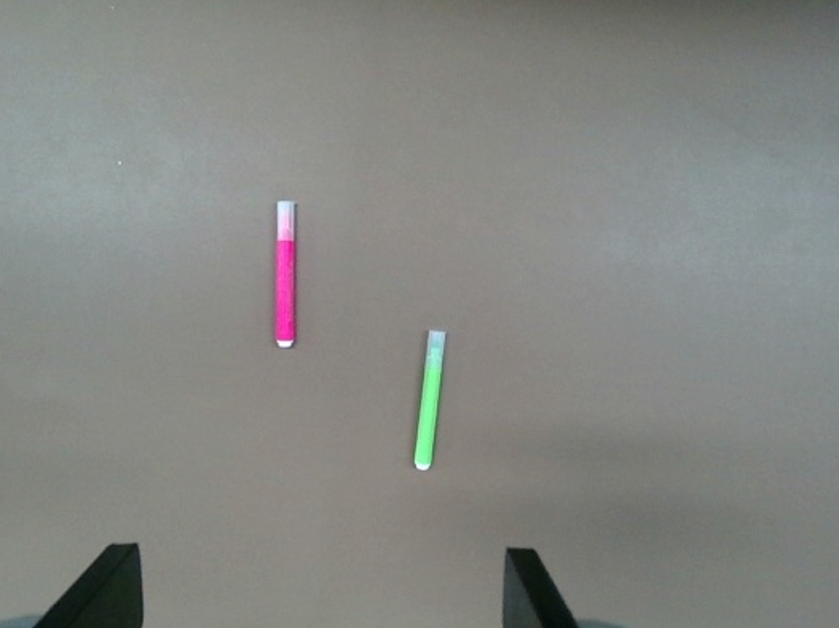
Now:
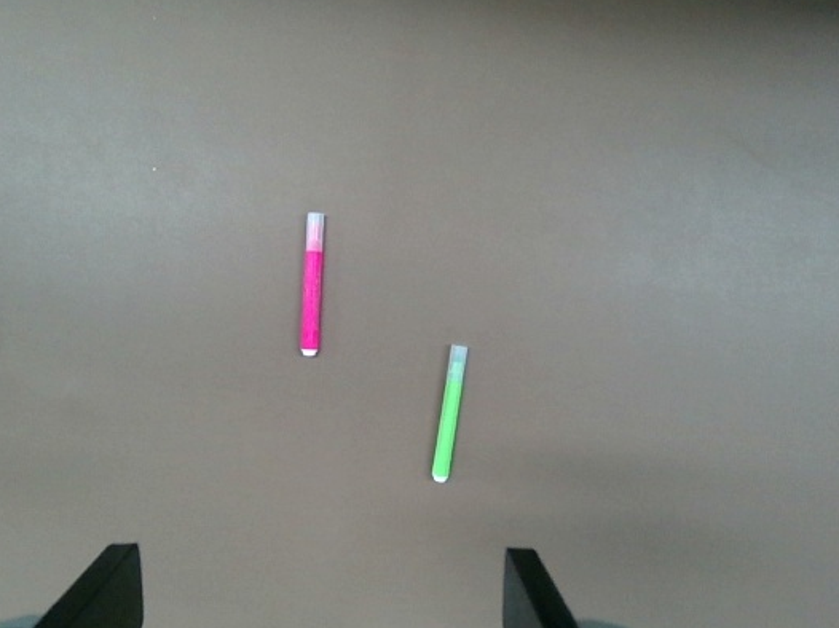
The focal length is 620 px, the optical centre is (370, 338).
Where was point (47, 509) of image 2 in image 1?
[28, 511]
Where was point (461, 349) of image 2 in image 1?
[439, 335]
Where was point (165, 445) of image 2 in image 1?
[143, 442]
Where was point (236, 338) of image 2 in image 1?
[211, 332]
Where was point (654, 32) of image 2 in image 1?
[625, 3]
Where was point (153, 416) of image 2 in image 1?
[131, 414]
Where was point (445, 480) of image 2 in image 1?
[428, 467]
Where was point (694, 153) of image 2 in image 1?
[670, 126]
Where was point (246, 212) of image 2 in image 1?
[215, 204]
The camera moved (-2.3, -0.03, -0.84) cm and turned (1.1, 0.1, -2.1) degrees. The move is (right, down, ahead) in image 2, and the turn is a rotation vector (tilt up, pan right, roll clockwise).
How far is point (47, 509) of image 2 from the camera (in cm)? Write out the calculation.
Same point in image 1: (28, 511)
Lens distortion: small
With the camera's turn undone = (28, 511) rotated by (-1.1, -0.1, 2.1) degrees = (18, 511)
Parallax in x = 18 - 47 = -29 px
Pixels from centre = 18 - 370 = -352 px
Depth = (focal length * move right - pixels from centre * move ahead) / parallax = (620 * (-2.3) - (-352) * (-0.84)) / (-29) = (-1426 - 295.68) / (-29) = -1721.68 / (-29) = 59.4 cm
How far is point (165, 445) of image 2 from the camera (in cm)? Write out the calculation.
Same point in image 1: (143, 442)
Lens distortion: small
With the camera's turn undone = (143, 442) rotated by (-1.1, -0.1, 2.1) degrees = (137, 446)
Parallax in x = 137 - 165 = -28 px
Pixels from centre = 137 - 370 = -233 px
Depth = (focal length * move right - pixels from centre * move ahead) / parallax = (620 * (-2.3) - (-233) * (-0.84)) / (-28) = (-1426 - 195.72) / (-28) = -1621.72 / (-28) = 57.9 cm
